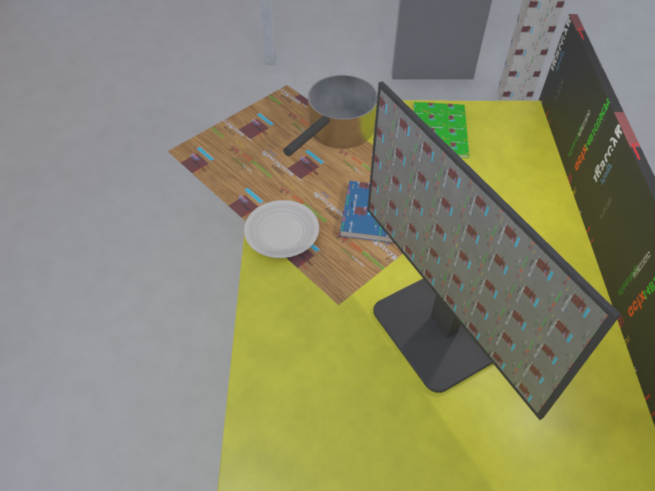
> Can you estimate how wide the plate actually is? Use feet.
Best guess: 0.5 ft.
> Of the monitor and the pot, which has the smaller depth?
The nearer one is the monitor.
> need distance the plate located at (x=281, y=228) to the monitor located at (x=474, y=272)
Use feet.
Approximately 1.7 ft.
